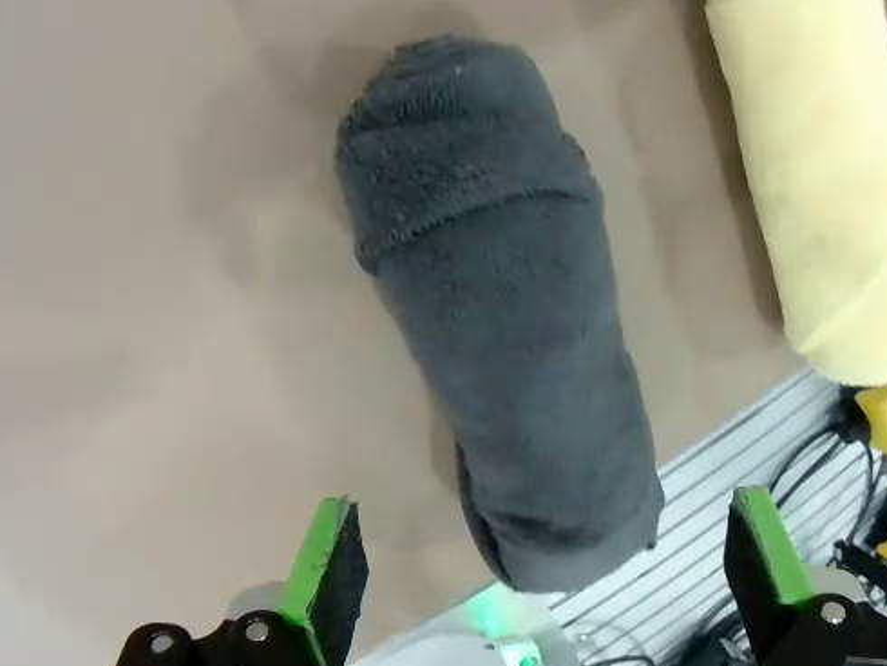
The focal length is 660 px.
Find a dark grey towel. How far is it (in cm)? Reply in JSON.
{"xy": [493, 299], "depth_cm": 19.0}
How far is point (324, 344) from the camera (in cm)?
24.3
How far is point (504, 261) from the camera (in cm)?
18.6
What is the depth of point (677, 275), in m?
0.302
